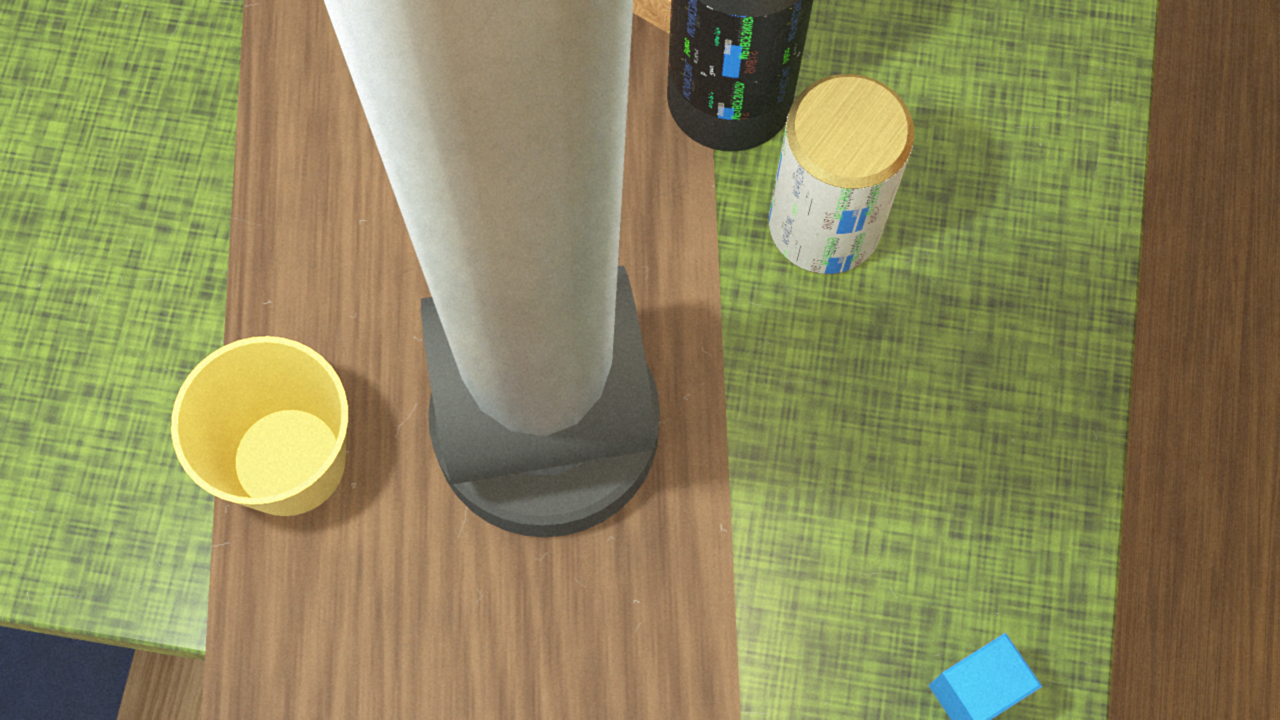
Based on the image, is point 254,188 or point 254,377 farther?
point 254,188

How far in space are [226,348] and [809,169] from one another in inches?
12.34

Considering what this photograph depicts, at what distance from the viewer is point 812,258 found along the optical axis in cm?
93.6

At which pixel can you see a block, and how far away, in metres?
[985,682], 0.835 metres

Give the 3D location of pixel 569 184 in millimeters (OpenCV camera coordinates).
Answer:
(-19, -48, 452)

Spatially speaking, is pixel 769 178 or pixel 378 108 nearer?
pixel 378 108

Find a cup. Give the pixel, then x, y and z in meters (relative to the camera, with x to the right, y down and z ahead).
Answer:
[263, 426], at (-0.208, 0.037, 0.918)

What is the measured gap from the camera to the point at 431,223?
0.488m

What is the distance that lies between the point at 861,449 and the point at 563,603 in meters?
0.186

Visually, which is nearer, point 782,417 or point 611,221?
point 611,221

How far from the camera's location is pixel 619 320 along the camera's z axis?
0.796 m

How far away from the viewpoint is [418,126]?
40.1cm

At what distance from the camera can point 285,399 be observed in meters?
0.910

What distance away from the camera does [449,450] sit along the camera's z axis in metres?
0.796

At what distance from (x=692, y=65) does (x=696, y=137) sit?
3.05 inches

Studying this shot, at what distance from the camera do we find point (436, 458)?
0.917 meters

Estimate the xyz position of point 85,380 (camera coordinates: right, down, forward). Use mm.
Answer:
(-311, 12, 933)

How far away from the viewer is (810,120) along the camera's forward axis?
0.854 metres

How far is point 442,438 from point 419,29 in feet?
1.529
